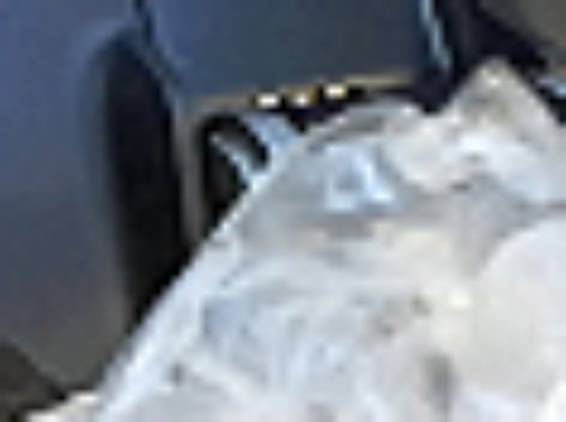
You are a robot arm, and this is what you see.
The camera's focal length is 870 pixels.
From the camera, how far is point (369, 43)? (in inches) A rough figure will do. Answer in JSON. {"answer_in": 21}
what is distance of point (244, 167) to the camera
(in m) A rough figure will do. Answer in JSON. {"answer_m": 0.36}
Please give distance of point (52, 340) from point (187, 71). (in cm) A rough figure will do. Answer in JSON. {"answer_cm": 17}
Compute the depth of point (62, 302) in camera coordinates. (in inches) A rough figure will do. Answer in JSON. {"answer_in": 16}
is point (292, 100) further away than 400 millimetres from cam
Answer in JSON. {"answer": true}
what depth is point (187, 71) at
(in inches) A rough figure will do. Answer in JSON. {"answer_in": 18}
